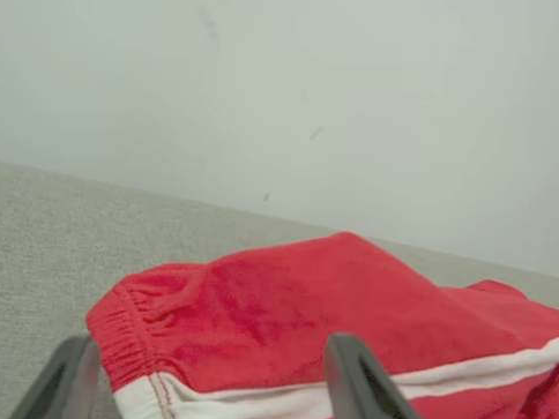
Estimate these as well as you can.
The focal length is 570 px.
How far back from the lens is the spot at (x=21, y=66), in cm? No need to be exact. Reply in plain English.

That's 55 centimeters.

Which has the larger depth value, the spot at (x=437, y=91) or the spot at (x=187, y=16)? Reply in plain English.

The farther one is the spot at (x=437, y=91).

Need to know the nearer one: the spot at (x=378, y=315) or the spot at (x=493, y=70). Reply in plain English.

Pretty sure it's the spot at (x=378, y=315).

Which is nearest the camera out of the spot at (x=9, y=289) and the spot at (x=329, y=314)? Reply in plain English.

That would be the spot at (x=329, y=314).

